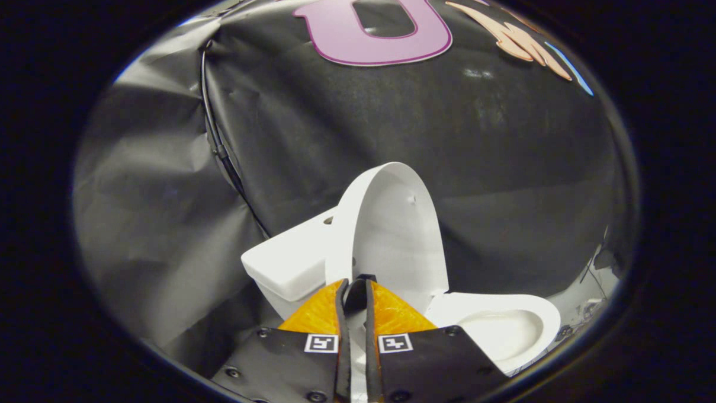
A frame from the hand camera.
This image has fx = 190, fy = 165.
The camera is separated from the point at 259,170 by 50.0 cm.
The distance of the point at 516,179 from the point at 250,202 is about 70.8 cm.
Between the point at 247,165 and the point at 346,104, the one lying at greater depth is the point at 247,165.
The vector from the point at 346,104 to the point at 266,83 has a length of 25.0 cm.
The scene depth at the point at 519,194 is 33.1 cm.
